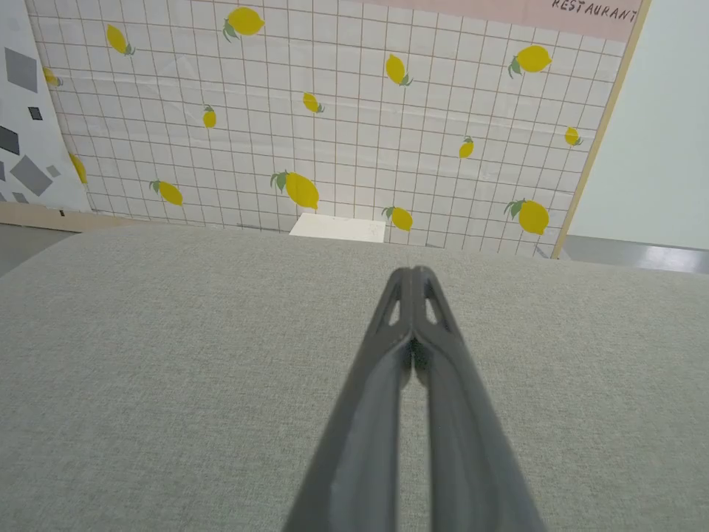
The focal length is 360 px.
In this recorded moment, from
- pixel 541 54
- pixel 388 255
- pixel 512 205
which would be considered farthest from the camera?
pixel 512 205

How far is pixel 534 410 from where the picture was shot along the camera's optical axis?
235mm

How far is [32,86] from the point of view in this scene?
34.78 inches

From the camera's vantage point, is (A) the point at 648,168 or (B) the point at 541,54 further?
(A) the point at 648,168

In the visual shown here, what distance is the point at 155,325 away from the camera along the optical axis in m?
0.307

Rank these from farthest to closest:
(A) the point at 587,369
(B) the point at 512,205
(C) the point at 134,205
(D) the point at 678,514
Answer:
(C) the point at 134,205, (B) the point at 512,205, (A) the point at 587,369, (D) the point at 678,514

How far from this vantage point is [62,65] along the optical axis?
33.48 inches

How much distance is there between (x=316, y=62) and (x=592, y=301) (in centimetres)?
71.8

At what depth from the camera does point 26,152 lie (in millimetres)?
992

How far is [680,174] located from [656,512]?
1.173 m

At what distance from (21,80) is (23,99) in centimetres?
4.4

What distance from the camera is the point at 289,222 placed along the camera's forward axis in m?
1.004

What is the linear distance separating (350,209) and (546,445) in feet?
2.618

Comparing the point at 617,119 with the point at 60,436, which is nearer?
the point at 60,436

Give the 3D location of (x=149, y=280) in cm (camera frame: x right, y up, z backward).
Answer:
(-18.9, -1.3, -36.0)

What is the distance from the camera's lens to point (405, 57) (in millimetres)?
741

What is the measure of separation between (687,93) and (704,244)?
1.735 feet

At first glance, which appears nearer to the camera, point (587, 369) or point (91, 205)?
point (587, 369)

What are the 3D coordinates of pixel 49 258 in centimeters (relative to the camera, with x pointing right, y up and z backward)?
(-30.6, 0.7, -39.3)

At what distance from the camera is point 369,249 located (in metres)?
0.424

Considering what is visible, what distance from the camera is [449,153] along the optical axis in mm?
837

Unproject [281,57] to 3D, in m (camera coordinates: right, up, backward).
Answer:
(-0.155, 0.447, -0.778)
